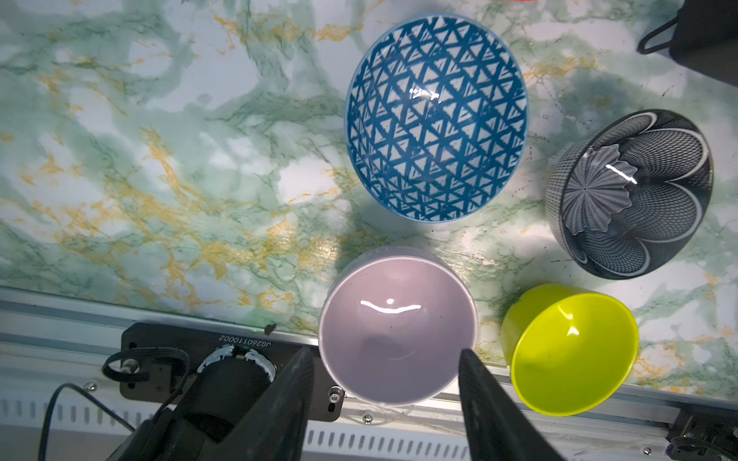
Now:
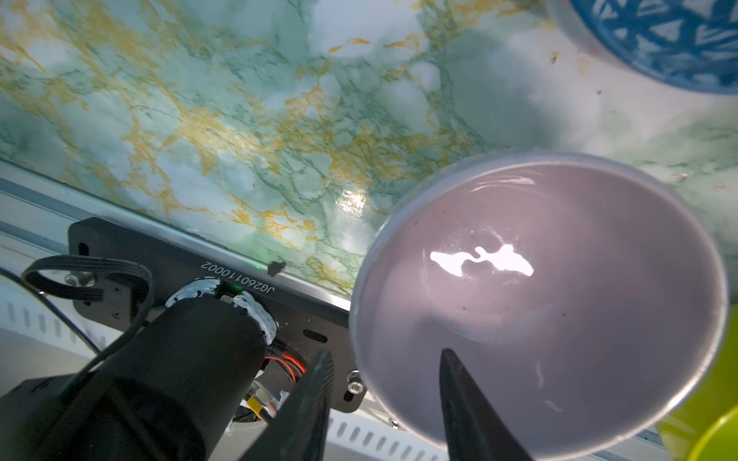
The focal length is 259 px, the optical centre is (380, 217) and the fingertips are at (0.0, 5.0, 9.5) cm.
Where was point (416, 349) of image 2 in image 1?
[365, 356]
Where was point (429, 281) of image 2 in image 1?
[364, 317]
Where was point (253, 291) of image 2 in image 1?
[256, 347]
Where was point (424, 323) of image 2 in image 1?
[366, 341]
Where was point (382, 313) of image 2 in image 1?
[338, 340]
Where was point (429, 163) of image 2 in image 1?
[354, 247]
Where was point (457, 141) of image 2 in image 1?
[367, 233]
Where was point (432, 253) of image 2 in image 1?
[362, 301]
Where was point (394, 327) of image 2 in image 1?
[349, 345]
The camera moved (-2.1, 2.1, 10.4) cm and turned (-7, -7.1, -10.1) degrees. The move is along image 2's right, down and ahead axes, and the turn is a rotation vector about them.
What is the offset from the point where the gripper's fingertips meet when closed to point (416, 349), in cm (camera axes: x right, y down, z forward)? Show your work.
Same point in image 1: (365, 356)
Lens distortion: small
Corrected for the turn = (365, 356) rotated by (7, 7.1, 10.1) degrees = (377, 315)
Shift in x = 377 - 416 = -39 px
Pixels from centre = 377 - 380 = -3 px
Depth = (focal length * move right - pixels from centre * move ahead) / shift = (259 * (-2.1) - (-3) * 10.4) / (-39) = (-543.9 - (-31.2)) / (-39) = -512.7 / (-39) = 13.1 cm
Right of the camera ≈ 1.9 cm
Down from the camera ≈ 6.3 cm
From the fingertips = (right, down, depth) - fingertips = (1.9, 6.3, 13.1) - (0.0, 5.0, 9.5) = (1.9, 1.3, 3.6) cm
Between the fingers? no
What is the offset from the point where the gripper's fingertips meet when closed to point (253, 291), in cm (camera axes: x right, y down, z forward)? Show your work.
Same point in image 1: (256, 347)
Lens distortion: small
Corrected for the turn = (256, 347) rotated by (7, 7.1, 10.1) degrees = (282, 286)
Shift in x = 282 - 253 = 29 px
Pixels from centre = 282 - 380 = -98 px
Depth = (focal length * move right - pixels from centre * move ahead) / shift = (259 * (-2.1) - (-98) * 10.4) / 29 = (-543.9 - (-1019.2)) / 29 = 475.3 / 29 = 16.4 cm
Right of the camera ≈ -8.1 cm
Down from the camera ≈ 4.4 cm
From the fingertips = (right, down, depth) - fingertips = (-8.1, 4.4, 16.4) - (0.0, 5.0, 9.5) = (-8.1, -0.6, 6.9) cm
Between the fingers? no
